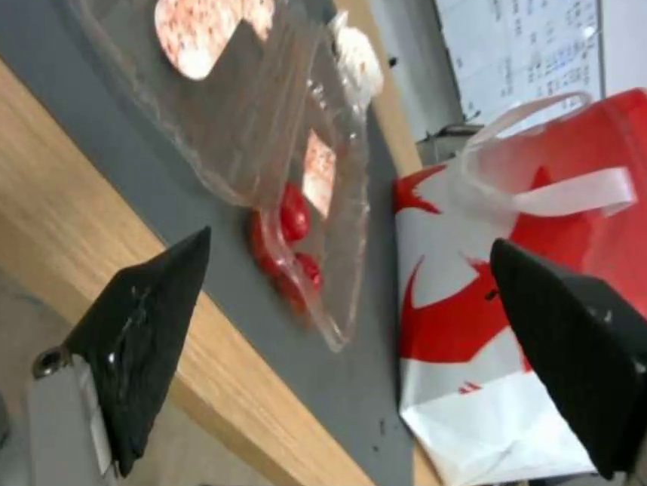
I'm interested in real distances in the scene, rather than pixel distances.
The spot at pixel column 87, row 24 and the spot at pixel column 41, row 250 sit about 8cm from each other.
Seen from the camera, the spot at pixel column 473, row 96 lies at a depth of 307cm.
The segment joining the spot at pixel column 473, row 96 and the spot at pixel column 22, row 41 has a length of 335cm.
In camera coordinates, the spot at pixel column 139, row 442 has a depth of 8cm.
